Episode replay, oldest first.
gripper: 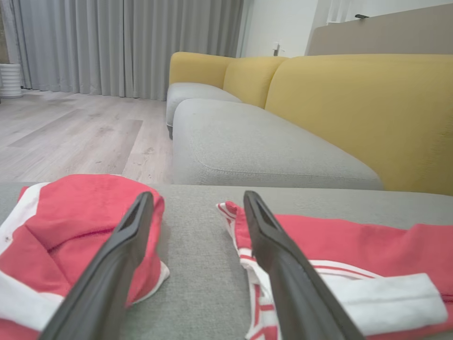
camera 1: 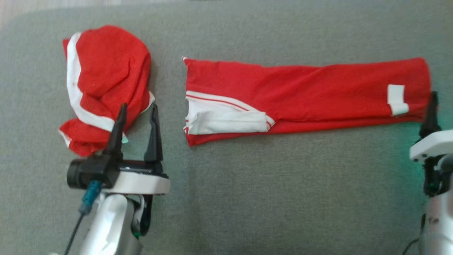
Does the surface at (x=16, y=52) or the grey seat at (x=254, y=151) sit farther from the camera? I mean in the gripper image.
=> surface at (x=16, y=52)
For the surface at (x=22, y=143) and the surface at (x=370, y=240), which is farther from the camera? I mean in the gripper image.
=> surface at (x=22, y=143)
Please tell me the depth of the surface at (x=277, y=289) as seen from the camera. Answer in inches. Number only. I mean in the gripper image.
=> 2.8
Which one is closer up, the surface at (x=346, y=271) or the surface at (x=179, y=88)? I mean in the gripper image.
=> surface at (x=346, y=271)
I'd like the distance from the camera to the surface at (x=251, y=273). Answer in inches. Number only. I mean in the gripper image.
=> 7.9
